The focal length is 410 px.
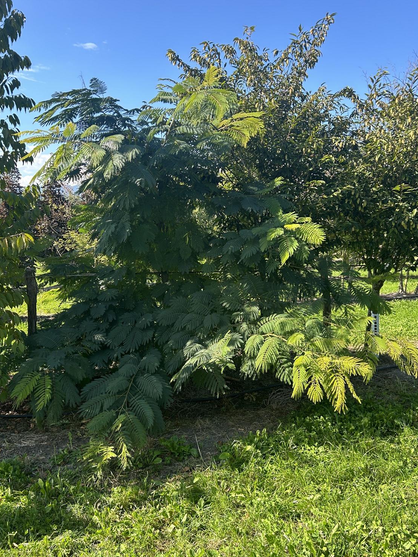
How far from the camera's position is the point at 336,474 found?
9.28ft

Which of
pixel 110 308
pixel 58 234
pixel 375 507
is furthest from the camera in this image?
pixel 58 234

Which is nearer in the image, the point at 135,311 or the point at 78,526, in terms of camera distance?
the point at 78,526

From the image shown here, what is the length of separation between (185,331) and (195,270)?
0.86 m

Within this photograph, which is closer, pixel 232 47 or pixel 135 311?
pixel 135 311

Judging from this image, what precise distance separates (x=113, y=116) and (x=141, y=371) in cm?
250

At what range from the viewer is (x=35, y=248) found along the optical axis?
3.94 metres

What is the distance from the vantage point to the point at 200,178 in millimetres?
4202

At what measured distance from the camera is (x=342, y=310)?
12.2 ft

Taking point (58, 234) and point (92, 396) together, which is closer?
point (92, 396)

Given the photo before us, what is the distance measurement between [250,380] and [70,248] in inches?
297

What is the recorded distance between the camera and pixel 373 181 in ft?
14.4

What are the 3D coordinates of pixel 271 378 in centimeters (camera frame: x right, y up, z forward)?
(71, -114, 458)

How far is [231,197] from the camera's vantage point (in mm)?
3937

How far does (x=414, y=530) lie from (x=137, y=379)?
2.14 metres

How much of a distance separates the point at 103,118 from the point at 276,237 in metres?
2.14

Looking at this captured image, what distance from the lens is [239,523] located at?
8.07ft

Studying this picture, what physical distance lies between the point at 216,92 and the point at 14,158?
6.58 feet

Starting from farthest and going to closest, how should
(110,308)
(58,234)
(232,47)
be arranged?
(58,234)
(232,47)
(110,308)

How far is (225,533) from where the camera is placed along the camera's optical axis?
2398 mm

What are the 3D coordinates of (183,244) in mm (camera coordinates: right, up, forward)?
(-248, 329, 3948)

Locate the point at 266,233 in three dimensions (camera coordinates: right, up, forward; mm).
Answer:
(475, 372, 3344)

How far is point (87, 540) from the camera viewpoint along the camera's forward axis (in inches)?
95.0
